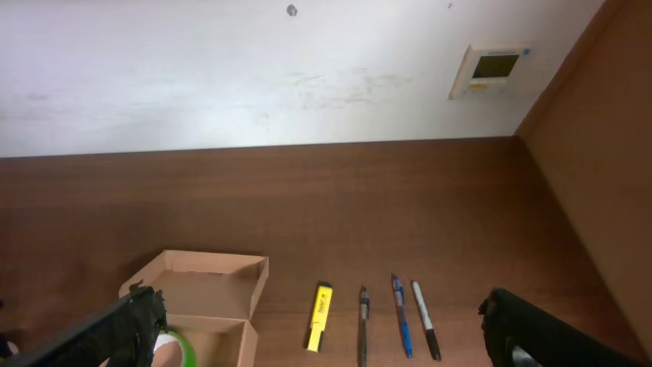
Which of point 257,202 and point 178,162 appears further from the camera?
point 178,162

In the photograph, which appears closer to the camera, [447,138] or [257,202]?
[257,202]

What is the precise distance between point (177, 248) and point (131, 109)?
31.9 cm

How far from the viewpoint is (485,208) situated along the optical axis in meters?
0.729

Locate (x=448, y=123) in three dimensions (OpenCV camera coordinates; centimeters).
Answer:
(31.3, -14.6, 82.1)

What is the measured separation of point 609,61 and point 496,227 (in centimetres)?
37.2

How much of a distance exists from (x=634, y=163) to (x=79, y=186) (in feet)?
3.660

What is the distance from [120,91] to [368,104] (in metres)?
0.525

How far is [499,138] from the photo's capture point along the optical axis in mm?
864

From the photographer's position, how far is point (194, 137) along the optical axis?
2.601ft

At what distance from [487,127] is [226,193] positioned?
0.665 meters

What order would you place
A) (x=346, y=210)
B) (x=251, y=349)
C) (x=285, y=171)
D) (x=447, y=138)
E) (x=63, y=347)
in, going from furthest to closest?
1. (x=447, y=138)
2. (x=285, y=171)
3. (x=346, y=210)
4. (x=251, y=349)
5. (x=63, y=347)

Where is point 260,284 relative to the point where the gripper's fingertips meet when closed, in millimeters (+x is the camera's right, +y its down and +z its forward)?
(-108, 142, 475)

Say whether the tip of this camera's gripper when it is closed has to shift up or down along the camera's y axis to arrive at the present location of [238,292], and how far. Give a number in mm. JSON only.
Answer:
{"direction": "down", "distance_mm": 150}

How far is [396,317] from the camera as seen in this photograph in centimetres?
58.6

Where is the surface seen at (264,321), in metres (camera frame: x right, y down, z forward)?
(-0.103, 0.245, 0.580)

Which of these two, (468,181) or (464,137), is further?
(464,137)

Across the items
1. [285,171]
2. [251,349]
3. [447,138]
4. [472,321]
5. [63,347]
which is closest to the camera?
[63,347]

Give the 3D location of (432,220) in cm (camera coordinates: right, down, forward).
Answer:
(23.5, 8.2, 70.8)

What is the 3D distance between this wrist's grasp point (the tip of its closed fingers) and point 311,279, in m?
0.552

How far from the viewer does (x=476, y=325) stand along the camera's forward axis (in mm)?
579

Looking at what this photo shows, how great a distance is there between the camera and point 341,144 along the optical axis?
0.842 metres

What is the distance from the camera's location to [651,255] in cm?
54.8

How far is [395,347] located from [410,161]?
425mm

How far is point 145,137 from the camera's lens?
2.560 ft

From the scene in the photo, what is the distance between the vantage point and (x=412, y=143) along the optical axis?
0.849 metres

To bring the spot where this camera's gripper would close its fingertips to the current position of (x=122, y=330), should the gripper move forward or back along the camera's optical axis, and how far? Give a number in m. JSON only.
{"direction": "back", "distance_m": 0.019}
